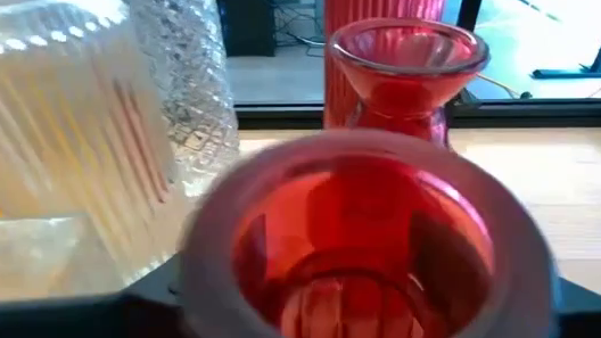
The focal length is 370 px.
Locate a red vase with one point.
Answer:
(363, 260)

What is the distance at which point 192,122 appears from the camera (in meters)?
0.16

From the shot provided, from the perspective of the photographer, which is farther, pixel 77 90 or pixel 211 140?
pixel 211 140

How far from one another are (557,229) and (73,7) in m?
0.28

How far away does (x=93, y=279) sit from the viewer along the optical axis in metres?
0.10

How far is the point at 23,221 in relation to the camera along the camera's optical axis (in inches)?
3.65

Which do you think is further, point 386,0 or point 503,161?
point 503,161

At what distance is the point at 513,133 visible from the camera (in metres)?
0.33

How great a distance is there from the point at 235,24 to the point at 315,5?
72.2 centimetres

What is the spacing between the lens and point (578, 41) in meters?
2.83

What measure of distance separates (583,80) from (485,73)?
1.988 feet

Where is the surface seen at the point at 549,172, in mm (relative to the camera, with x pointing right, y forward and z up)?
(195, 281, -3)

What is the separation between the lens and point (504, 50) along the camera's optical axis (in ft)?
8.90

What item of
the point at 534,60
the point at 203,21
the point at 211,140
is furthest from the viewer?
the point at 534,60

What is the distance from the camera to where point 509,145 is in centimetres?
31.1

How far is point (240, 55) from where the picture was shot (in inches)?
110.19

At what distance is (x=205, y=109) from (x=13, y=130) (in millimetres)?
85

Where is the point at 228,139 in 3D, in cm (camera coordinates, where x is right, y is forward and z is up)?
(-3.6, 18.7, 1.5)
